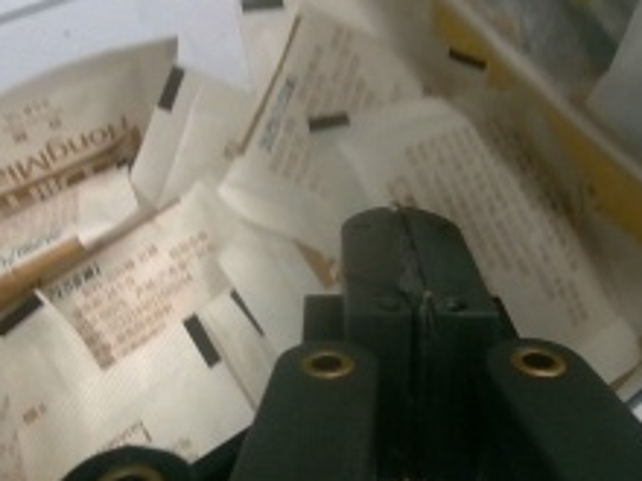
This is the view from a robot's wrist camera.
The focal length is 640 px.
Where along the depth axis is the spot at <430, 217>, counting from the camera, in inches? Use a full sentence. The camera is separated from the spot at <430, 217> by 4.4 in.
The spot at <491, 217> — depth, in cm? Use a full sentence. The range from the camera to the spot at <491, 217> is 12.3 cm.
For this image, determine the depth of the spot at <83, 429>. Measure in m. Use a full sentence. Relative to the camera, the spot at <83, 429> sits at a depth of 0.109 m.
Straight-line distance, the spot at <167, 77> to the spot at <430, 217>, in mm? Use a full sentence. The estimated distance from the spot at <430, 217> to the spot at <167, 77> is 70 mm.
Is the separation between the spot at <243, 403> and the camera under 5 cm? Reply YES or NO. NO.
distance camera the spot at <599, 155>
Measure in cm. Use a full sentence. The z-distance from the camera to the spot at <599, 155> is 13.4 cm.
